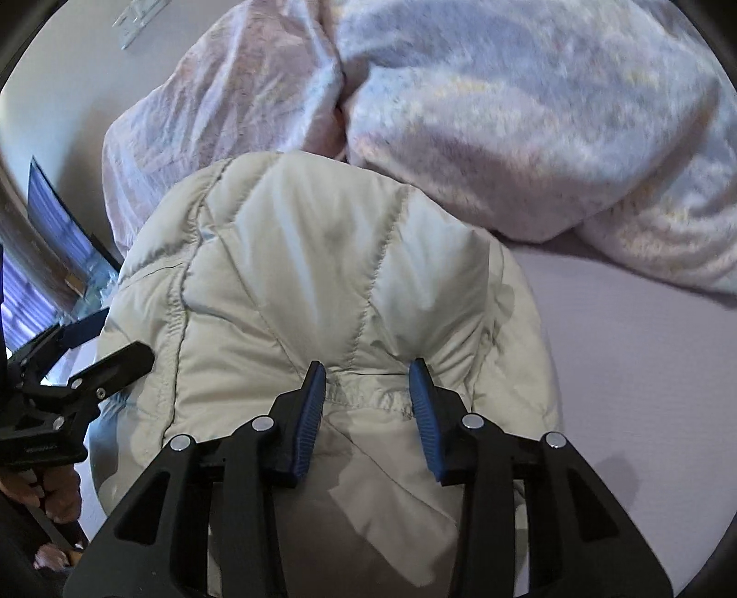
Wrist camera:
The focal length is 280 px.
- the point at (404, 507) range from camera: 68mm
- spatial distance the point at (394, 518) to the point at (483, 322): 81mm
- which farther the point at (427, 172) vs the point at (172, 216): The point at (427, 172)
